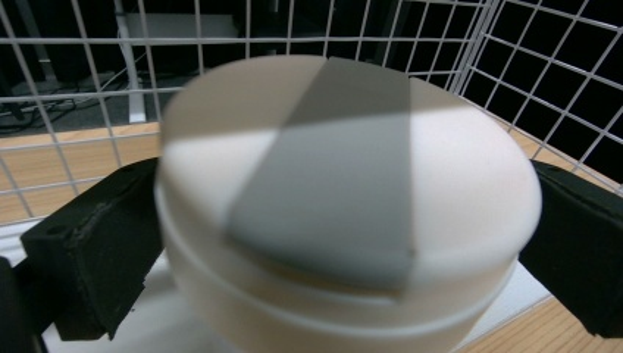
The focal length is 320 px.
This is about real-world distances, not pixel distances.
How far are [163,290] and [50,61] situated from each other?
6.441 feet

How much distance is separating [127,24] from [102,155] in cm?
156.9

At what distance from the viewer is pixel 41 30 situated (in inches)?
58.24

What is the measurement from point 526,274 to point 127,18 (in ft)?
5.886

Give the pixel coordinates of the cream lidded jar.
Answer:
[346, 214]

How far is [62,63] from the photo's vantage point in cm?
161.0

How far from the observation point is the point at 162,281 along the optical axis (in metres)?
0.157

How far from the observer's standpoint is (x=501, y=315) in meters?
0.169

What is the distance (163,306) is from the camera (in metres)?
0.148

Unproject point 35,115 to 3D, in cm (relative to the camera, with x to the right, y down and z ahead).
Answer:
(-114.5, -25.5, 131.4)

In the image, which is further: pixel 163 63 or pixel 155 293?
pixel 163 63

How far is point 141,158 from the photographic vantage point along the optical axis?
256mm

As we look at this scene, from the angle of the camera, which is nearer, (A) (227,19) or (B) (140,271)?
(B) (140,271)

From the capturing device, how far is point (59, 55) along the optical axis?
5.197 feet

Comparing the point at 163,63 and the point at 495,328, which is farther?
the point at 163,63

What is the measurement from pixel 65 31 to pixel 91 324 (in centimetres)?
205.1

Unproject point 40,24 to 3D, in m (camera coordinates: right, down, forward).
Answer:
(-1.256, -0.706, 1.468)

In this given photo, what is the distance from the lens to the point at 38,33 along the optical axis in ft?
4.851
